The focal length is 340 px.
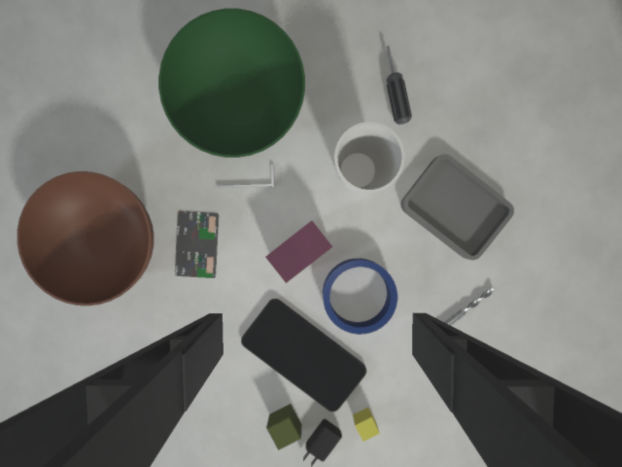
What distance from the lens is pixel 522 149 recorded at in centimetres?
44.0

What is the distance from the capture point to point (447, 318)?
0.45 metres

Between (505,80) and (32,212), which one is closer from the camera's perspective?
(32,212)

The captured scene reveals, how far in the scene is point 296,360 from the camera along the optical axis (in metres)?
0.44

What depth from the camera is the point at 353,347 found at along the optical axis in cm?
45.1

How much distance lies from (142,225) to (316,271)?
0.760 ft

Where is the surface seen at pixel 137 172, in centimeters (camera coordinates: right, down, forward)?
(-22.6, -7.9, 44.4)

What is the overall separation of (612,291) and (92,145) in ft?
2.32

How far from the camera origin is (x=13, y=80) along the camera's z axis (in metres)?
0.44

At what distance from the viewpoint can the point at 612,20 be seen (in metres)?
0.43

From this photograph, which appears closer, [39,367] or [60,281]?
[60,281]

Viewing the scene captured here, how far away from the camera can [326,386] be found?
44.5cm

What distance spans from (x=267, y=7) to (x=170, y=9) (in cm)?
12.4

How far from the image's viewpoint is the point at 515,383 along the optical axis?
7.9 centimetres

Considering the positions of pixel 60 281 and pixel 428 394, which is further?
pixel 428 394

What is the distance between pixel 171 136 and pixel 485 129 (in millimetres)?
406

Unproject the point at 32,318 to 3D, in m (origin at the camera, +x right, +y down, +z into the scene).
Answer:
(-0.369, 0.113, 0.452)
